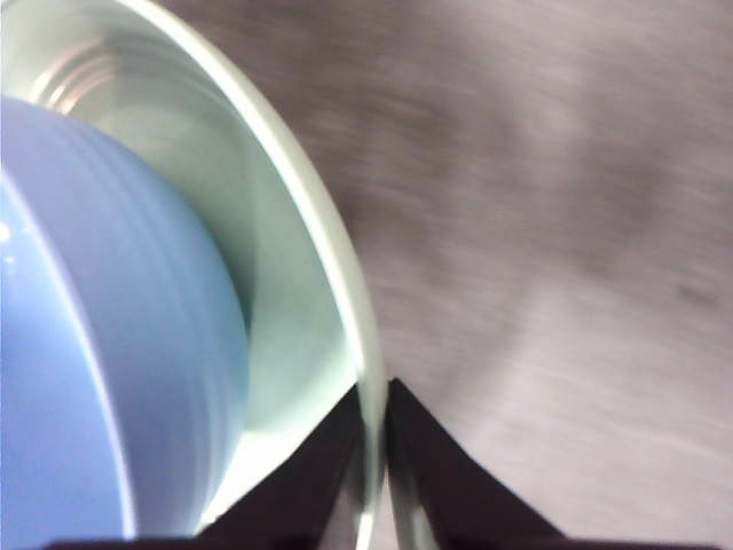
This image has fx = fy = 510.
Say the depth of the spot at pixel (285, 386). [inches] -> Around 6.1 in.
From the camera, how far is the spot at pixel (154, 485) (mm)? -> Roughly 100 mm.
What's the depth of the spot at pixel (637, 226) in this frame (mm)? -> That's 135 mm.
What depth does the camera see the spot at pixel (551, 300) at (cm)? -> About 14.7 cm.
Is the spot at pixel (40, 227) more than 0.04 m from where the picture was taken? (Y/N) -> Y
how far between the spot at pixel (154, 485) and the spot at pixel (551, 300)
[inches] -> I get 4.3 in.
